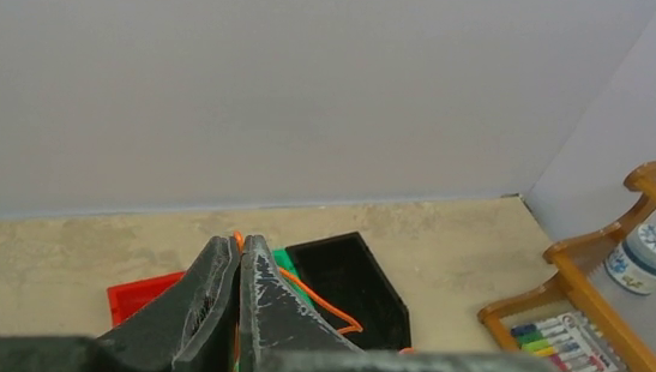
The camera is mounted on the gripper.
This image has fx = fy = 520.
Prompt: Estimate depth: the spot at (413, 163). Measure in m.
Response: around 0.921 m

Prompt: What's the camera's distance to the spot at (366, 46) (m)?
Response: around 0.713 m

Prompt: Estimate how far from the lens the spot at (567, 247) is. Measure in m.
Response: around 0.725 m

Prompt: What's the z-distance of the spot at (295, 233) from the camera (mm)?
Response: around 853 mm

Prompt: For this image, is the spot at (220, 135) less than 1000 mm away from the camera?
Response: yep

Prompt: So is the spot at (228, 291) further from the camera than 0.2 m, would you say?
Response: nope

